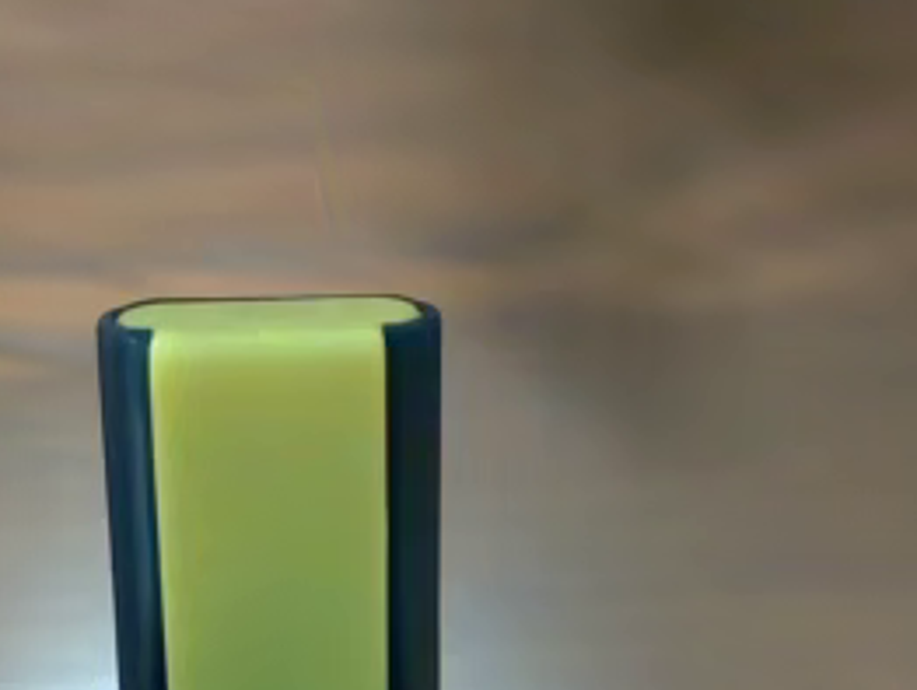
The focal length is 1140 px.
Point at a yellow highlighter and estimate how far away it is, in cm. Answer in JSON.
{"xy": [271, 394], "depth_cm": 7.4}
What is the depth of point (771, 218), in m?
0.26
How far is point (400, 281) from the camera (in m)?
0.28
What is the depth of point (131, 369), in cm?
7.4
